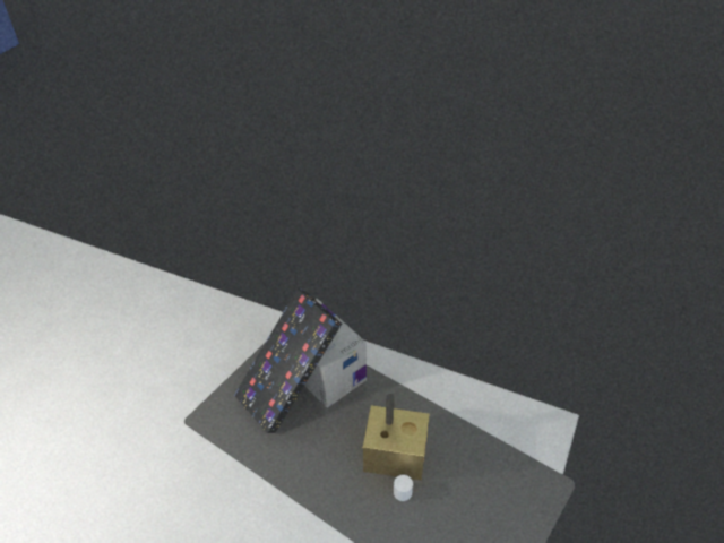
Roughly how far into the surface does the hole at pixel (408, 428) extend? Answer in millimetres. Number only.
8

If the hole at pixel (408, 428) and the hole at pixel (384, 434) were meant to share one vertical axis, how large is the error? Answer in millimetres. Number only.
36

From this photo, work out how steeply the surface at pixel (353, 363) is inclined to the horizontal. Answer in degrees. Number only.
90

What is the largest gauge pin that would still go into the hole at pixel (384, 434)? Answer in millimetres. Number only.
13

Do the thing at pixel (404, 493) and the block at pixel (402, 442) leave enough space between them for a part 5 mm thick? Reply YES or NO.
YES

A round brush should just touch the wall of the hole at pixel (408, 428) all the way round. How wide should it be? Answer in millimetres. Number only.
23

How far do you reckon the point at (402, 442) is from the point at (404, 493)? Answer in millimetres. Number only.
70

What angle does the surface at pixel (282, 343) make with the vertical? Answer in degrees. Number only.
43

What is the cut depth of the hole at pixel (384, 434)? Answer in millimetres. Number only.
14

